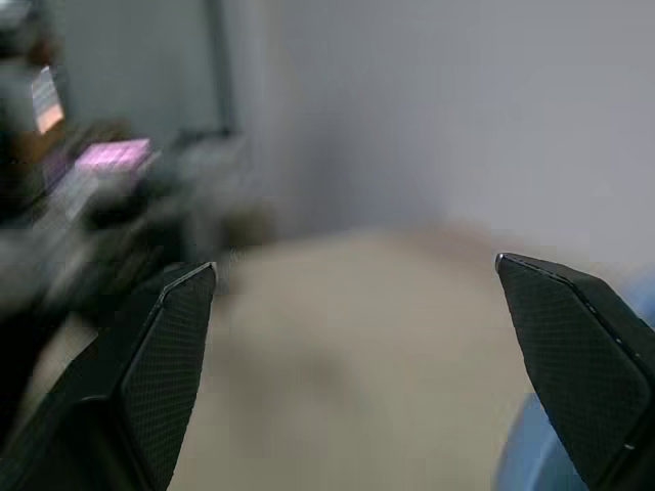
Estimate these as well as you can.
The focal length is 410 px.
Prompt: Please compare pixel [528, 330] and pixel [165, 459] and say which is nearer to the camera.
Response: Pixel [165, 459].

Prompt: Estimate how far from the lens pixel [172, 333] is. No need to be exact.
Response: Roughly 3 inches.

Prompt: Based on this photo, what's the distance between pixel [607, 304] and pixel [165, 459]? No need to be exact.
Response: Roughly 3 inches.

Prompt: How far away does pixel [607, 304] sit from the point where this was shot? No need to be exact.
Response: Roughly 3 inches.

Prompt: please estimate depth for pixel [173, 295]
No need to be exact.
Response: Roughly 3 inches.

Prompt: How much is the distance from pixel [528, 330] to pixel [173, 295]? No need to be exact.
Response: Roughly 3 inches.

